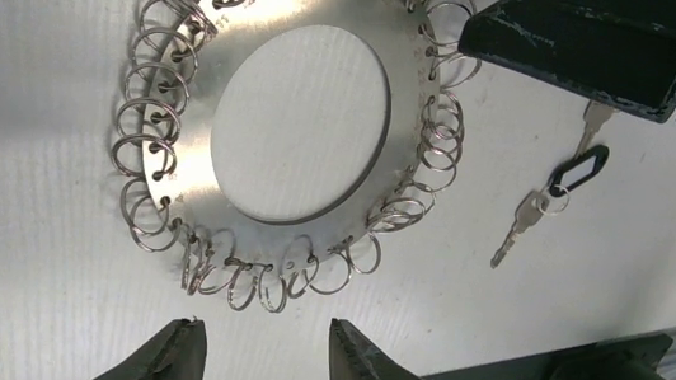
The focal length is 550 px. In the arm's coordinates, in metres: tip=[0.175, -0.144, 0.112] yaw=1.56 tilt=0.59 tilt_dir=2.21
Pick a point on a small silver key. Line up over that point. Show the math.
Small silver key: at (536, 202)
Spot straight below the gripper: (171, 223)
Error right in the image: about 0.202 m
Error up in the image: about -0.031 m (measured in the arm's xy plane; from this camera angle, the point appears above the landing spot)
Image right, in the arm's axes = (cos(yaw), sin(yaw)) = (cos(1.56), sin(1.56)) = (0.011, 1.000)
Image up, in the arm's axes = (-sin(yaw), cos(yaw)) = (-1.000, 0.011)
Move = error right * image right + error up * image up = 0.202 * (0.011, 1.000) + (-0.031) * (-1.000, 0.011) = (0.033, 0.202) m
New position = tip + move = (0.175, -0.144) + (0.033, 0.202) = (0.208, 0.058) m
Distance to move = sqrt(0.033^2 + 0.202^2) = 0.205 m
Already lined up (within 0.02 m)? 0.205 >= 0.02, so no
